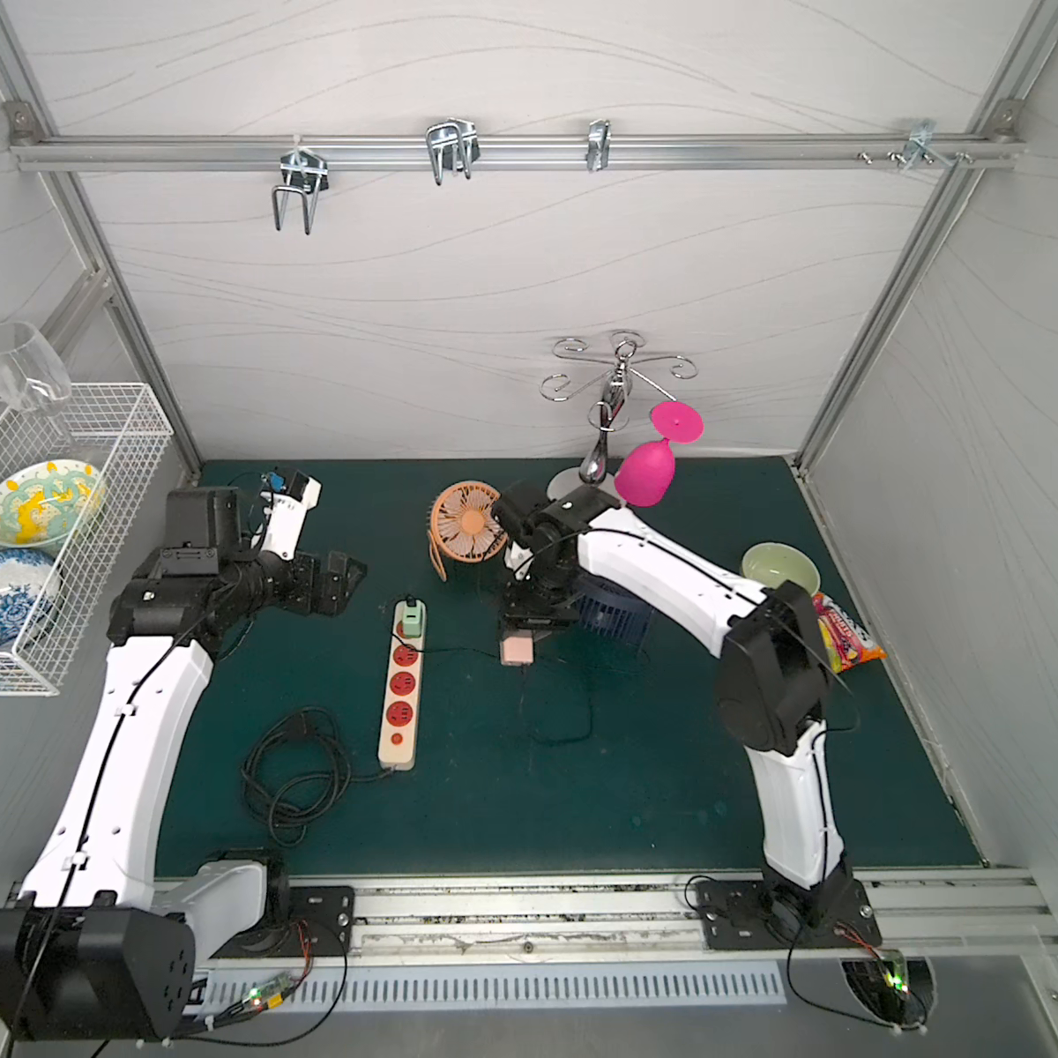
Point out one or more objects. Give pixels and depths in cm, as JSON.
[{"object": "yellow green patterned bowl", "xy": [45, 505], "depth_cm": 72.4}, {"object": "black power strip cord", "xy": [318, 772], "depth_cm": 84.0}, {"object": "clear glass cup", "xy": [12, 352], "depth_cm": 64.7}]
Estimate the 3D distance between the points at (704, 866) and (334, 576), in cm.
57.8
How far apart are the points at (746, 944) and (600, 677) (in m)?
0.356
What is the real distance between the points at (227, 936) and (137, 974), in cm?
22.4
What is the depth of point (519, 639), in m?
0.866
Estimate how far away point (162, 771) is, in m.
0.455
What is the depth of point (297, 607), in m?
0.669
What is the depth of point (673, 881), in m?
0.798
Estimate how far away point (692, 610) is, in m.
0.569
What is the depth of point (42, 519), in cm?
71.7
